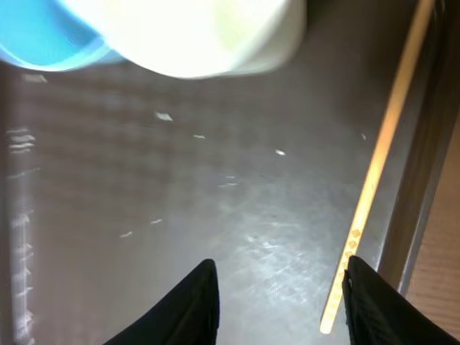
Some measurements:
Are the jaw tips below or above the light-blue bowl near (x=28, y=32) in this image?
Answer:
The jaw tips appear below the light-blue bowl near (x=28, y=32) in the image.
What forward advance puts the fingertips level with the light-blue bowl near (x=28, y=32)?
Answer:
120 millimeters more.
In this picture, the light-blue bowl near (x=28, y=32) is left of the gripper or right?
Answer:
Should be left.
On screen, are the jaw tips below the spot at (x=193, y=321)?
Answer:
No.
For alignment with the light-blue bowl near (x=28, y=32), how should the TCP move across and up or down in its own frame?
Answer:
You'd move 143 millimeters left and 70 millimeters up.
